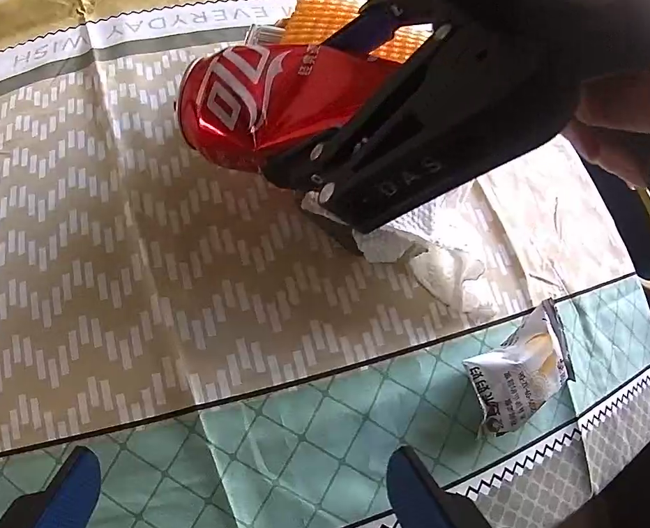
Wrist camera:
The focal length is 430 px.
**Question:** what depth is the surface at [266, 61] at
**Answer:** about 19.7 centimetres

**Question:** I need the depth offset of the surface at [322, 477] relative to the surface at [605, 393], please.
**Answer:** about -7.5 centimetres

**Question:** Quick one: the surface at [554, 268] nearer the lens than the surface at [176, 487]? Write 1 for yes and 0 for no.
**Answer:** 0

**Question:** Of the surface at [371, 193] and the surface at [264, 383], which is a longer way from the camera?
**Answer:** the surface at [264, 383]

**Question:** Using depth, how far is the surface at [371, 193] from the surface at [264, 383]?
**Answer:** about 11.8 centimetres

